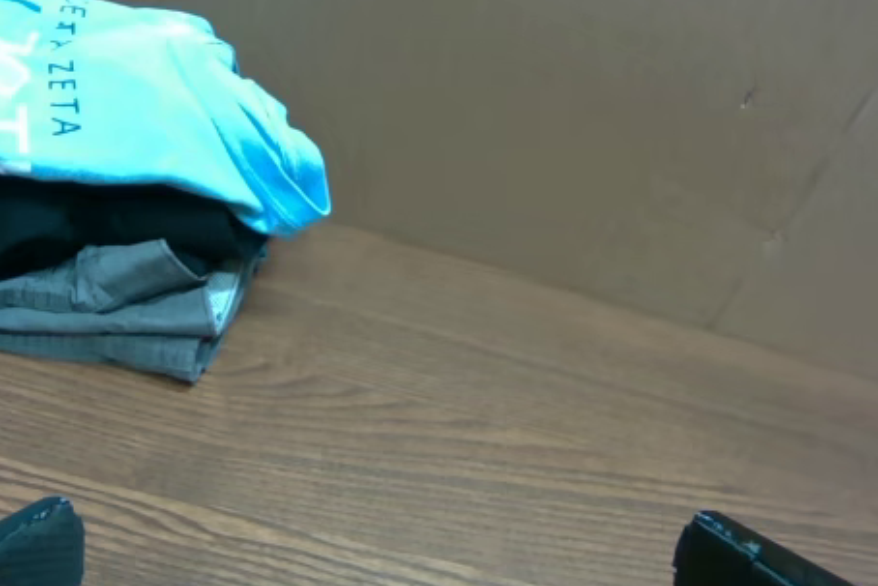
How far are the tips of the gripper jaws from the cloth at (49, 87)?
(A) 346 millimeters
(B) 760 millimeters
(C) 72 millimeters
(D) 158 millimeters
-> (A)
